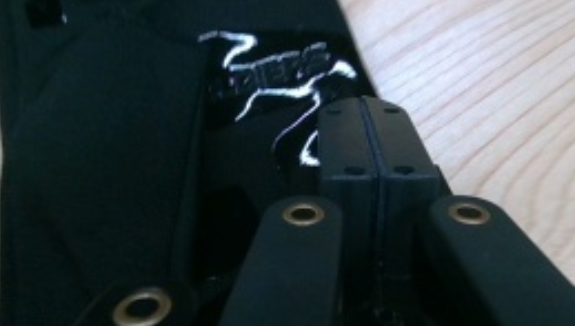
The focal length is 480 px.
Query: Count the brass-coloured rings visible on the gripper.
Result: Three
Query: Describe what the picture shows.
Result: A black robot gripper is in front of dark fabric and a shiny black patch with raised lettering, lying on a light wooden surface.
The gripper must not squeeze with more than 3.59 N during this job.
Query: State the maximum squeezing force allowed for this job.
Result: The maximum squeezing force allowed is 3.59 N.
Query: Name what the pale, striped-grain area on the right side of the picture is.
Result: A wooden surface
Query: how far away is the spot at (145, 105) from the camera in this shot
Result: Approximately 11 cm.
